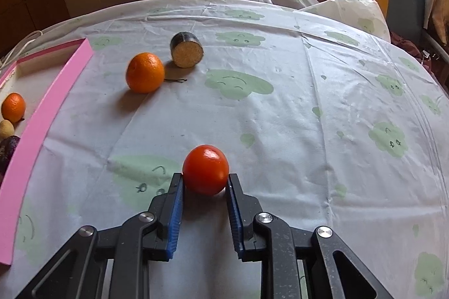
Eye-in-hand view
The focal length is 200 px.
Operator: Does the dark cylindrical chunk at (186,48) or the red tomato sit farther from the camera?
Robot: the dark cylindrical chunk
Operator: Could you tell me the width of the dark cylindrical chunk at (186,48), in cm?
Robot: 3.3 cm
Operator: What's the grasp width for the red tomato, in cm?
Robot: 2.7 cm
Operator: So how far is the dark cylindrical chunk at (186,48) from the red tomato at (206,167), in cm?
Robot: 13.9 cm
